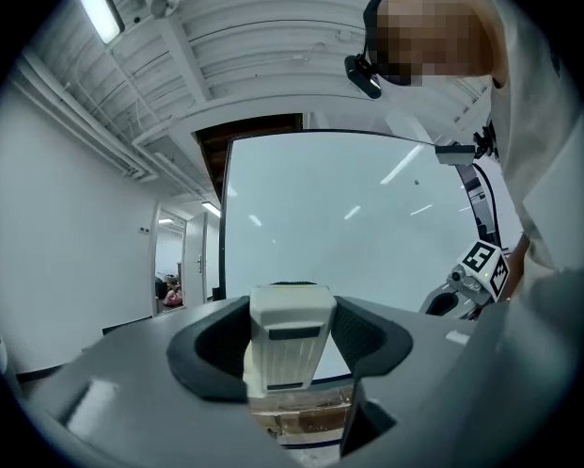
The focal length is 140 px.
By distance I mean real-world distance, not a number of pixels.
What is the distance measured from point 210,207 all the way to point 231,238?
3.00m

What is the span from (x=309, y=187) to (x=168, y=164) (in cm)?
221.5

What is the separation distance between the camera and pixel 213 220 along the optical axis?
10.463ft

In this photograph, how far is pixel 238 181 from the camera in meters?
0.45

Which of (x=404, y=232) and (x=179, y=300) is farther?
(x=179, y=300)

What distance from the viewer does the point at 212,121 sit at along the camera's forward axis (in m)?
1.10

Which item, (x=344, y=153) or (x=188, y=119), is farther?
(x=188, y=119)

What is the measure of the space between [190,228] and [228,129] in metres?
2.28

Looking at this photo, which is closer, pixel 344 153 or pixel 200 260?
pixel 344 153

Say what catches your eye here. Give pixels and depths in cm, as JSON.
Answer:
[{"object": "eraser", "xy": [290, 321], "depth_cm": 9.4}]

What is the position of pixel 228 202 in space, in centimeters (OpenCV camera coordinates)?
(-20.6, -10.0, 42.7)

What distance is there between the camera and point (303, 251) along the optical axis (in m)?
0.40

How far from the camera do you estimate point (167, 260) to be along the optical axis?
3.18 metres

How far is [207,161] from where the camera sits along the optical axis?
1.55 metres

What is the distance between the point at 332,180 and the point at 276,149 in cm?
23.5

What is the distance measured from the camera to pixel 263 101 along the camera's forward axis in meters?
1.01

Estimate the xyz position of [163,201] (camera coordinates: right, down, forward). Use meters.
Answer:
(-2.398, -0.585, 2.058)

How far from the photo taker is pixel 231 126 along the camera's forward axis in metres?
1.39
